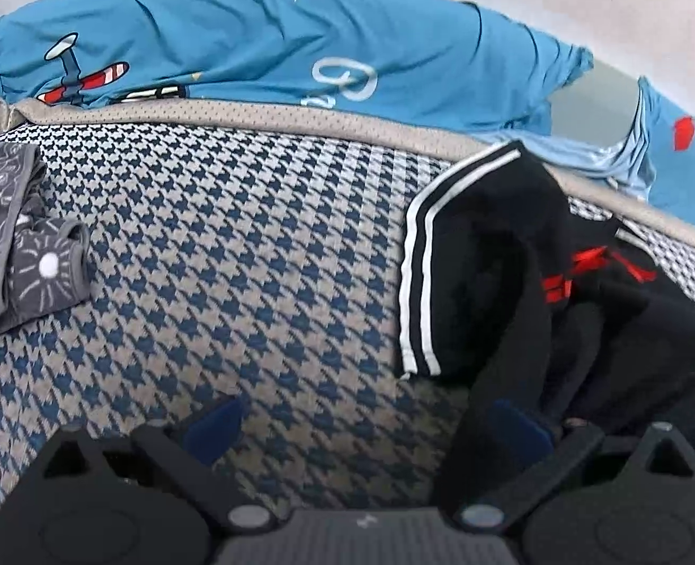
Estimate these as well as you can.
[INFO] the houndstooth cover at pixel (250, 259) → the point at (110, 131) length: 275 millimeters.
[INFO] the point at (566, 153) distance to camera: 402 millimeters.
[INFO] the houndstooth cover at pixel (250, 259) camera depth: 287 millimeters.
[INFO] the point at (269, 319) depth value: 258 millimeters.
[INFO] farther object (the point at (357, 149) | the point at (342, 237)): The point at (357, 149).
